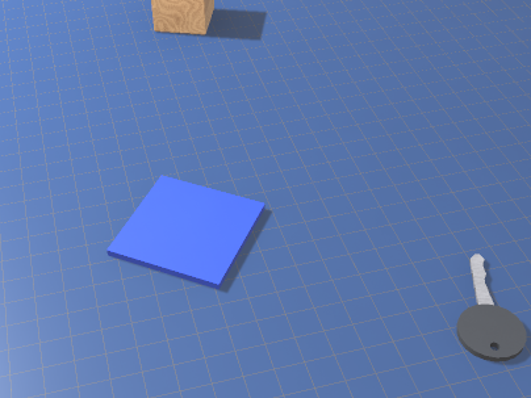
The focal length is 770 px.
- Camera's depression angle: 43°
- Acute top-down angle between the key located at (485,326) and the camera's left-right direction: 77°
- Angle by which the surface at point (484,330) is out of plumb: 90°
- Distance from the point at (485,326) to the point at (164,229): 14.9 cm
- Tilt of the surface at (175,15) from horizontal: 90°
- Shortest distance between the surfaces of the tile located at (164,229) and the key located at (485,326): 9.9 cm
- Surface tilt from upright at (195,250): 90°
